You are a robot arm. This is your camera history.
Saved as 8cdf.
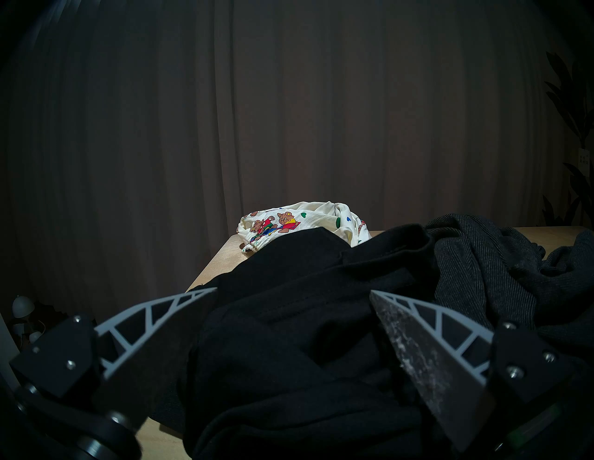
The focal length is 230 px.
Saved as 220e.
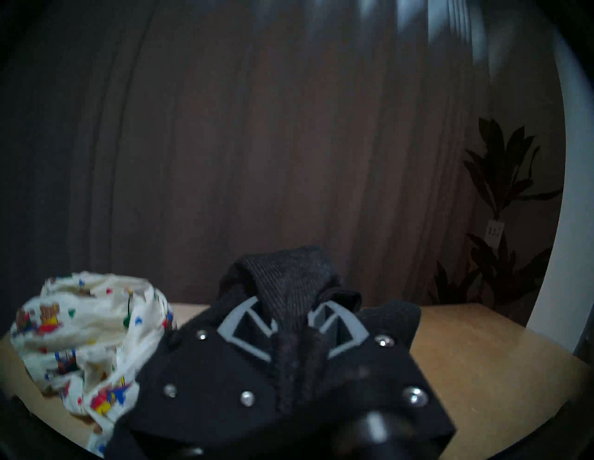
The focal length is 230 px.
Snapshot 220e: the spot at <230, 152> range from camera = 879 millimeters
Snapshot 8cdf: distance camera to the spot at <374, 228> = 1069 millimeters
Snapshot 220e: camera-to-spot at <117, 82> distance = 678 millimeters
